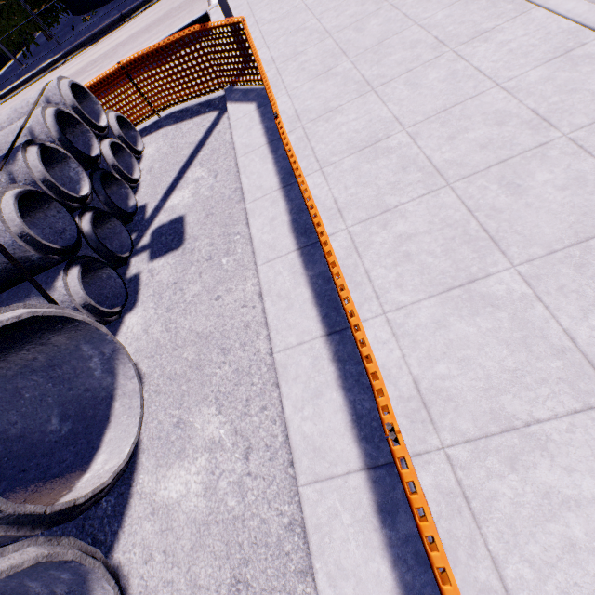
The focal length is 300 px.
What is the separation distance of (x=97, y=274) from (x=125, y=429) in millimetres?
2514

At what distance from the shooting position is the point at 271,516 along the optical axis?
8.77 ft

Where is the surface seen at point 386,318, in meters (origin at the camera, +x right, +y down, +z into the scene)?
(0.89, 0.21, 2.99)

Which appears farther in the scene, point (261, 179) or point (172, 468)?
point (261, 179)

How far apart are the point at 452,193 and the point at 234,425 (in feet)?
11.6

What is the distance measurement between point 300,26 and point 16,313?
26.5 feet

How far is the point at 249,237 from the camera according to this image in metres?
4.44

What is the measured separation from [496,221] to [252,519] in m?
3.74

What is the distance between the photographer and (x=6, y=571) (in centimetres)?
207

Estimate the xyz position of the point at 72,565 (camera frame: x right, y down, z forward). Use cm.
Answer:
(-191, 227, 252)

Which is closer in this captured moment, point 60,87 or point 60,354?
point 60,354

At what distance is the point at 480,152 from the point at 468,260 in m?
1.52

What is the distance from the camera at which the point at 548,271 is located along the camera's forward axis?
2662 mm

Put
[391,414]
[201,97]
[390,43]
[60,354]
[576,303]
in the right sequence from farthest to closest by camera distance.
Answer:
[201,97] > [390,43] > [60,354] > [576,303] > [391,414]

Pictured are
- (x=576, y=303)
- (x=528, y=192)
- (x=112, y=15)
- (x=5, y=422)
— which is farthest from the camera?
(x=112, y=15)

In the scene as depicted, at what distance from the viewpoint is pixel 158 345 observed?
409 cm

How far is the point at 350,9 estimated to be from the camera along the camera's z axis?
6.39m

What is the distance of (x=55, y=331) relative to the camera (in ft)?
11.1

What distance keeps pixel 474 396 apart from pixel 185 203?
528 centimetres

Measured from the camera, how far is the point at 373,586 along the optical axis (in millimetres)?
2123

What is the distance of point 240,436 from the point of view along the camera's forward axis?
10.2 feet

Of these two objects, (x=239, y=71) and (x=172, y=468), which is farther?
(x=239, y=71)

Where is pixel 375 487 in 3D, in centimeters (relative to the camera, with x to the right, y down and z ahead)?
(62, 152, 238)
